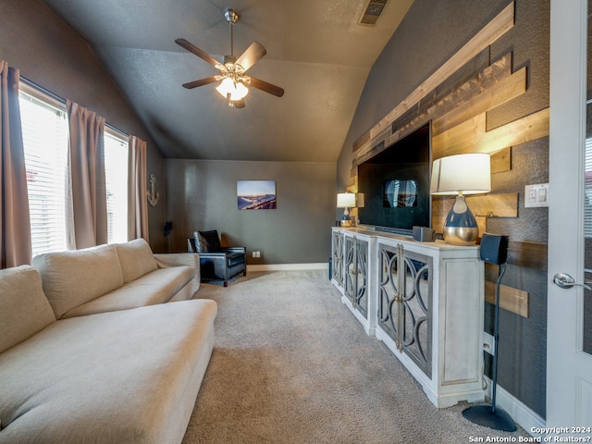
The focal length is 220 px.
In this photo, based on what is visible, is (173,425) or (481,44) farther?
(481,44)

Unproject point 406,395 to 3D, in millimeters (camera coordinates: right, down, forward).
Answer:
(715, 1121, 1450)

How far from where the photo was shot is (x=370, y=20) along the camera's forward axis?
241 centimetres

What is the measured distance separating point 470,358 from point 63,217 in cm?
368

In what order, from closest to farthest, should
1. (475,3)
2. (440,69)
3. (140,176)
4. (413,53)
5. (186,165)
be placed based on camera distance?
1. (475,3)
2. (440,69)
3. (413,53)
4. (140,176)
5. (186,165)

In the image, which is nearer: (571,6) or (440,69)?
(571,6)

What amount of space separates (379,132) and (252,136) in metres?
2.36

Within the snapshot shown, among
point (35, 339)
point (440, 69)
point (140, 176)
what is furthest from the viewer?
point (140, 176)

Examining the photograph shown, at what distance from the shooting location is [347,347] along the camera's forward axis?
6.51 ft

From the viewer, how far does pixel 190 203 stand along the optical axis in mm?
4828

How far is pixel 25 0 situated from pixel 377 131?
3.65m

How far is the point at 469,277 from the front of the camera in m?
1.38

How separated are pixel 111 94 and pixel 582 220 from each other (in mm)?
4678

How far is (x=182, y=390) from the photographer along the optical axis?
107 centimetres

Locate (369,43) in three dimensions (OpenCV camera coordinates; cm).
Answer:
(90, -217, 273)

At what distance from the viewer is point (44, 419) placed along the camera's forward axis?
0.76 meters

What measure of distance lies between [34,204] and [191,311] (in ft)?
6.02

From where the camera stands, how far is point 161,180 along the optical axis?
4574 millimetres

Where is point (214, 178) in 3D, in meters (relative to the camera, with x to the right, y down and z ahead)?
(-1.77, -0.95, 4.85)

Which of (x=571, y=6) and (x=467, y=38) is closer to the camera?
(x=571, y=6)

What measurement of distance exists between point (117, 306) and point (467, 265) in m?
2.54

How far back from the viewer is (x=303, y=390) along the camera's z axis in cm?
149

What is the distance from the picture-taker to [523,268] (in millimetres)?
1239
